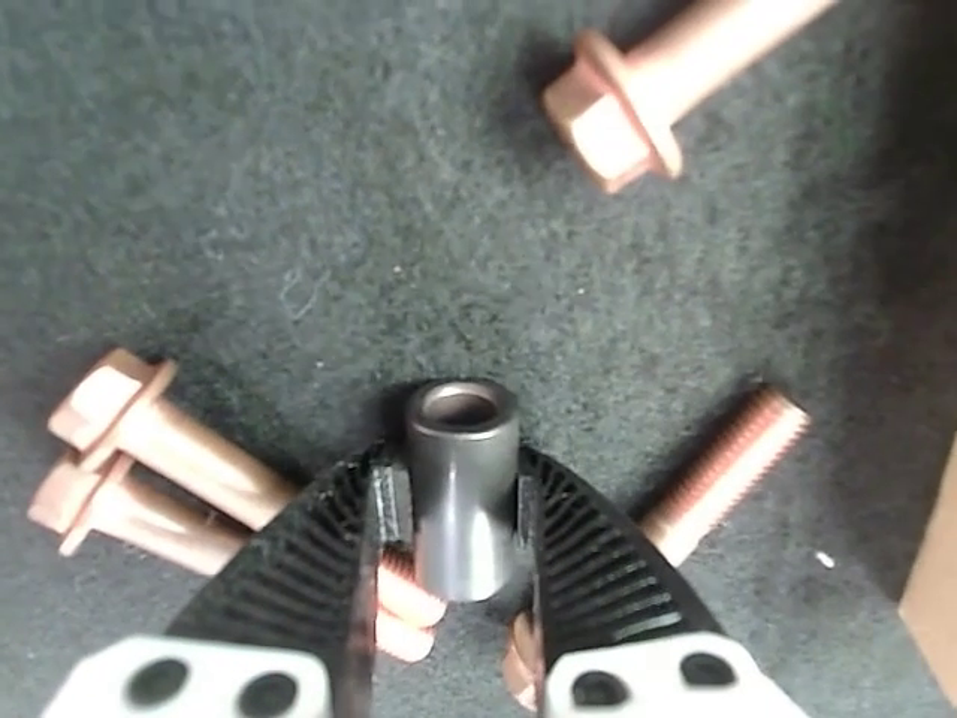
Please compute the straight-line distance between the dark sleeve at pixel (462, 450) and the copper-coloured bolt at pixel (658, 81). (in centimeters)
around 6.3 cm
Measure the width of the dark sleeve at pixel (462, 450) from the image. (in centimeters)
around 1.8 cm
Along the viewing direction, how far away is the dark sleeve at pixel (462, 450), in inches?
around 4.4 in
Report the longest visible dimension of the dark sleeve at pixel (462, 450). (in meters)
around 0.040 m
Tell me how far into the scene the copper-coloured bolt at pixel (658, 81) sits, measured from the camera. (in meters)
around 0.096 m
